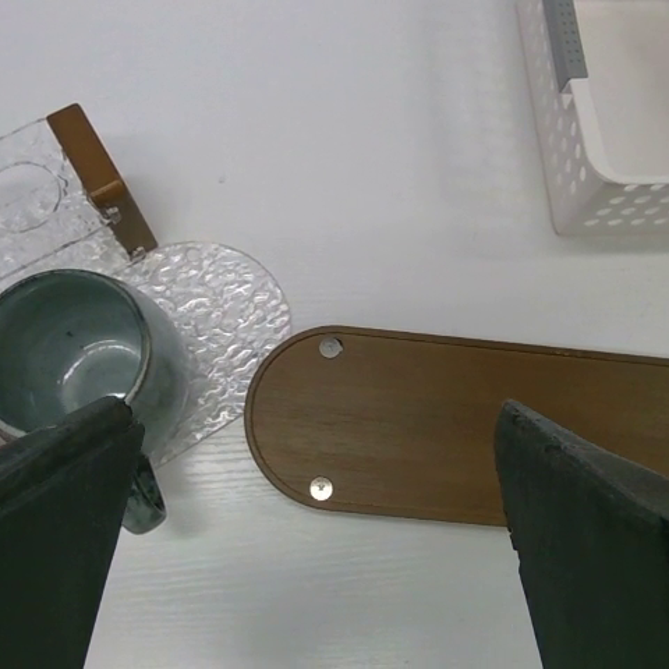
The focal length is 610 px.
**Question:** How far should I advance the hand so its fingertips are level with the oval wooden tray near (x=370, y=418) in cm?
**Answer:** 9.3 centimeters

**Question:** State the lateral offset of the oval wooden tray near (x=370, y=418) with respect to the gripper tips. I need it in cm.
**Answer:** right: 2.5 centimeters

